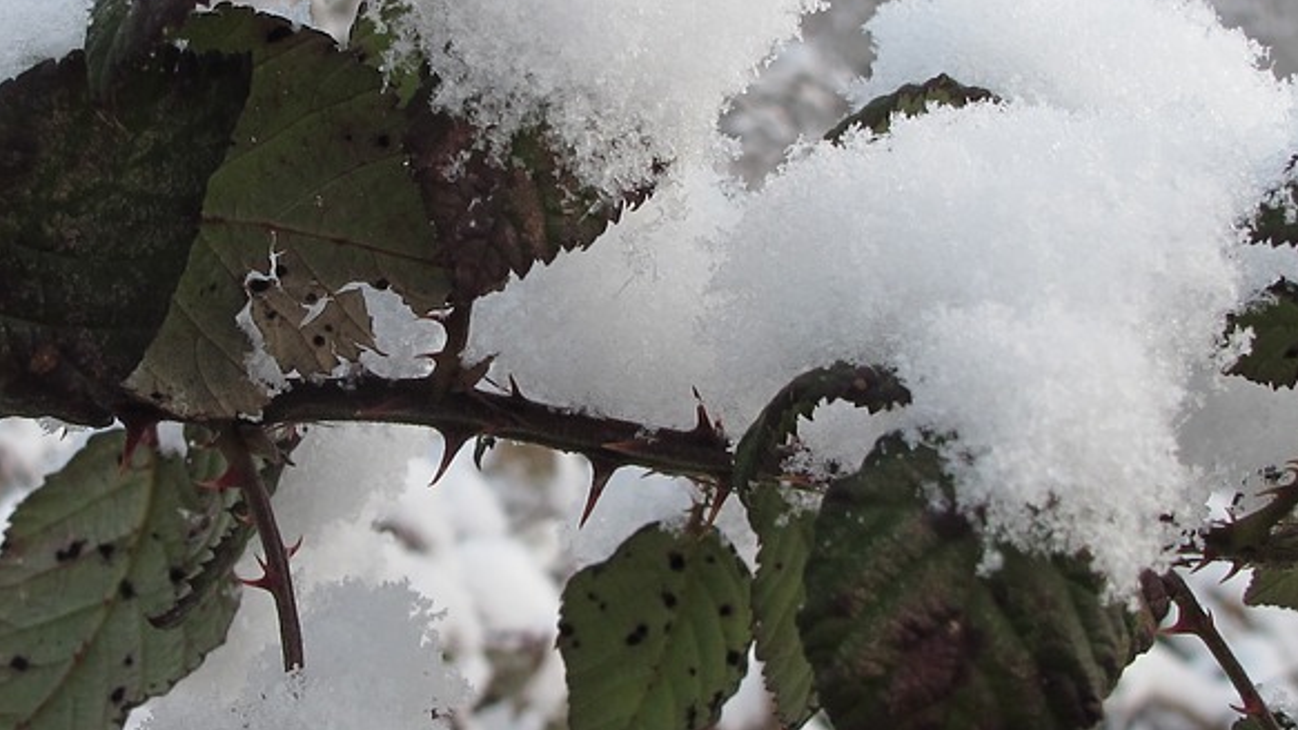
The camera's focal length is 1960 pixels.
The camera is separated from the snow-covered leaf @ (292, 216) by two hundred seventeen millimetres.
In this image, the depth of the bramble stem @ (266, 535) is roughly two hundred forty-three millimetres.
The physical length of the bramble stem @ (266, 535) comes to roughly thirty-two millimetres.
